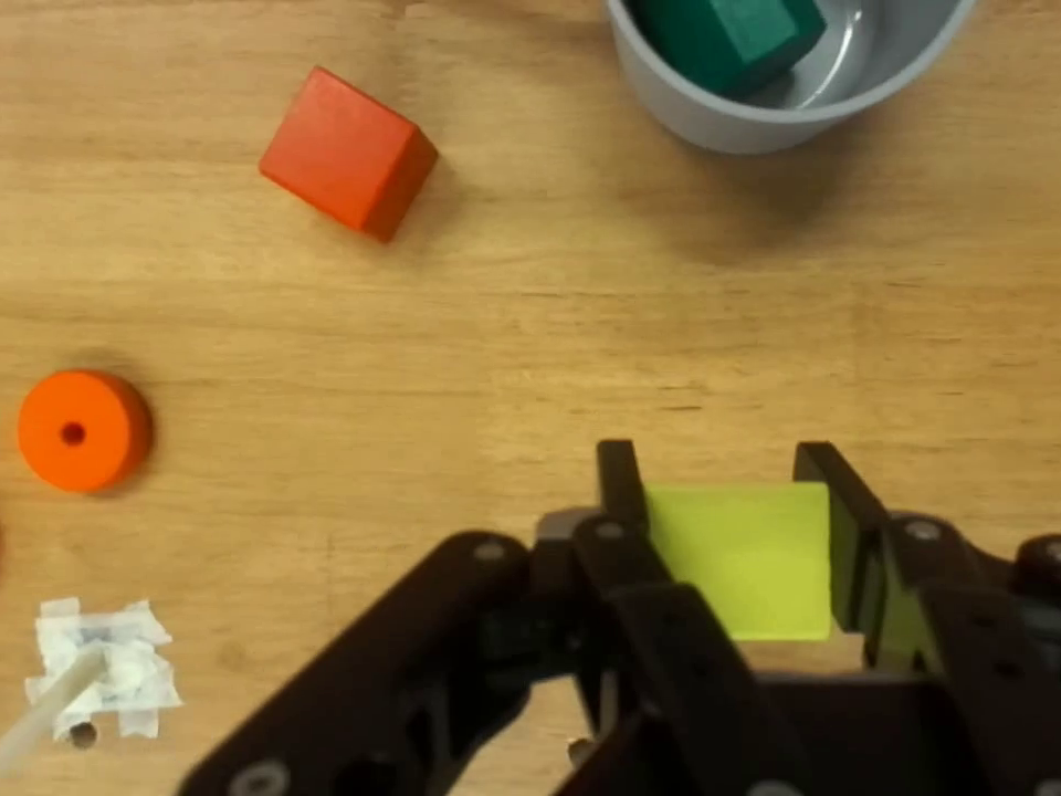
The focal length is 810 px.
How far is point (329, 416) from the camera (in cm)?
24.9
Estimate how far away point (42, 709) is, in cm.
22.6
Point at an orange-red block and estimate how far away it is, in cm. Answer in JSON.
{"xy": [345, 154], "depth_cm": 21.4}
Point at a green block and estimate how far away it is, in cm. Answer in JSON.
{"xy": [742, 38], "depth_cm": 19.6}
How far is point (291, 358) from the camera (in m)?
0.248
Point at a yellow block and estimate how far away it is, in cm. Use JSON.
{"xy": [742, 564], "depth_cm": 14.6}
